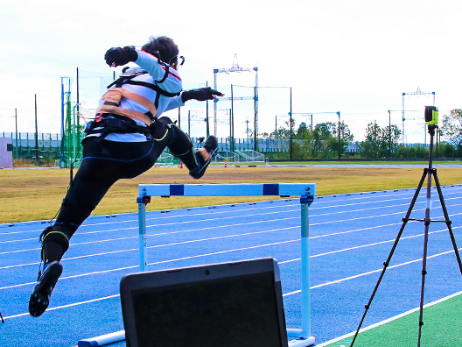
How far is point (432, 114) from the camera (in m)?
4.973
